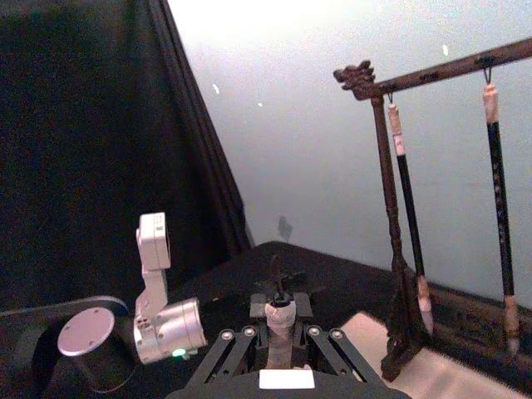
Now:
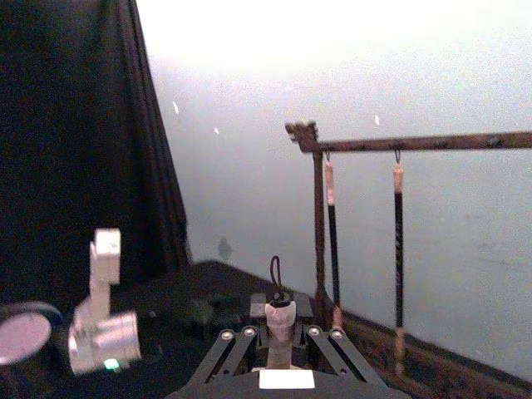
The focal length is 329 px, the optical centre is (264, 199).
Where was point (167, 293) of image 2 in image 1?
[232, 278]
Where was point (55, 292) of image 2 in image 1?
[129, 285]
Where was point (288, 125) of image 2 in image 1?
[336, 72]
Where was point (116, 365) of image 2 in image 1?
[183, 352]
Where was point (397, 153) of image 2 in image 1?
[487, 72]
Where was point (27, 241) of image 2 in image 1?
[97, 239]
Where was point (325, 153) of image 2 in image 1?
[386, 95]
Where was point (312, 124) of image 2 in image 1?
[366, 63]
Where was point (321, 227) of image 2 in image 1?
[391, 185]
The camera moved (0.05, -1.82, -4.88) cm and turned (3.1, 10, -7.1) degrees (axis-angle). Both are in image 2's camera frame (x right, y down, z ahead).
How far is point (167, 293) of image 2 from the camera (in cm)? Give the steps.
Match in image 1: (232, 278)
Lens distortion: small
Corrected for the turn = (232, 278) rotated by (-3.1, -10, 7.1) degrees = (160, 292)
Shift in x = 160 − 167 = -7 px, too small to triangulate
Depth by eye ≈ 78.9 cm
